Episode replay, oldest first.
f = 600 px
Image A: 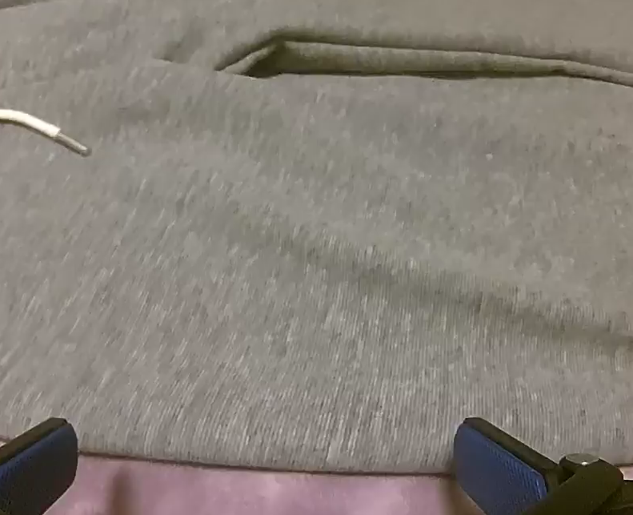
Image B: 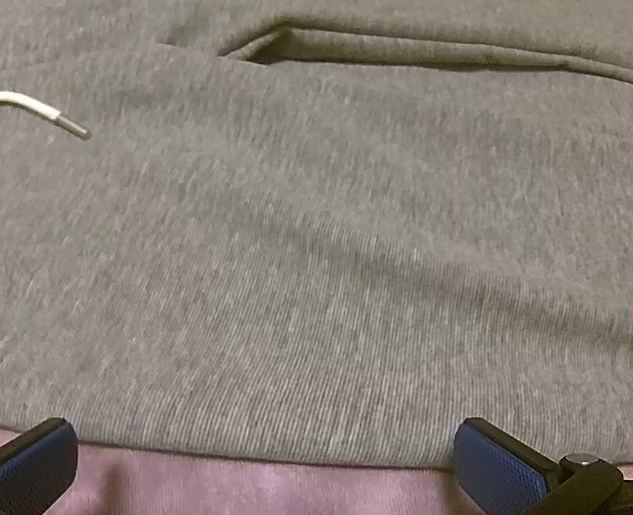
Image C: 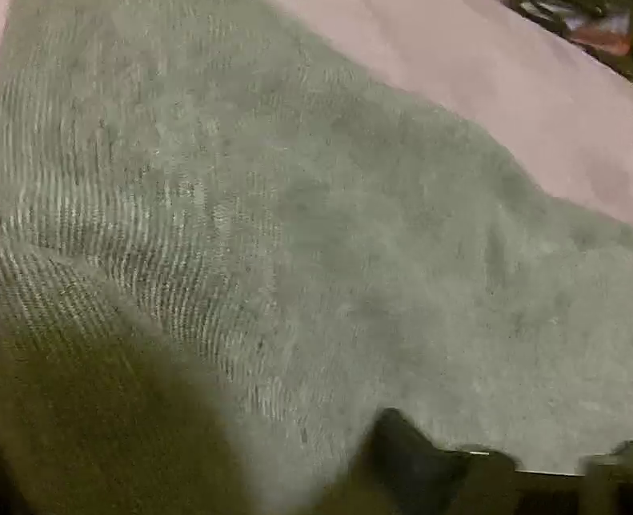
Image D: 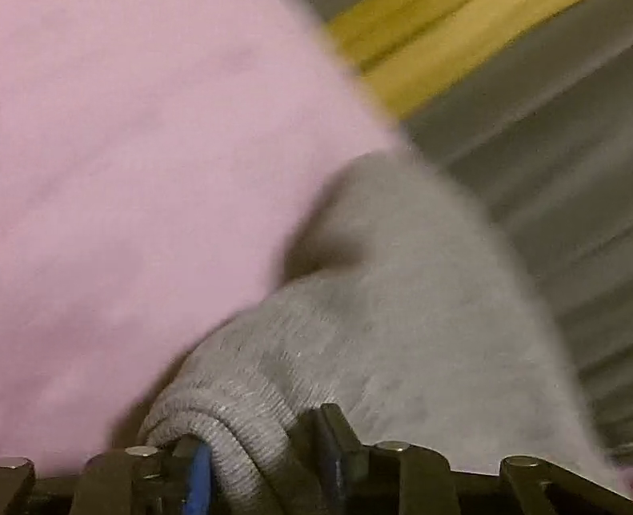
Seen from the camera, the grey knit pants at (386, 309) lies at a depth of 0.199 m.
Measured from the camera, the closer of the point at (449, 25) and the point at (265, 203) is the point at (265, 203).
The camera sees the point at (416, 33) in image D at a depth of 1.052 m.
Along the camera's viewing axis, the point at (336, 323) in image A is 0.208 m out.
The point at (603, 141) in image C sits 0.439 m from the camera.
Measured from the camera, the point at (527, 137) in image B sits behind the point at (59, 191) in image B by 0.044 m.
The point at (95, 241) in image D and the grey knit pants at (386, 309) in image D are 0.099 m apart.
